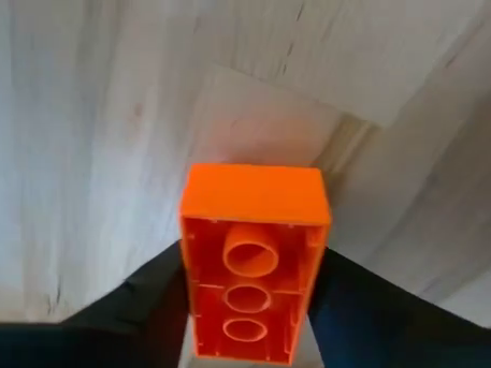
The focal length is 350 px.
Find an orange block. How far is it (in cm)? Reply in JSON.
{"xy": [254, 216], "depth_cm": 7.1}
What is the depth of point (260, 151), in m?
0.09
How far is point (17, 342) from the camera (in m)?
0.04
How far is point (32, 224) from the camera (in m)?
0.11
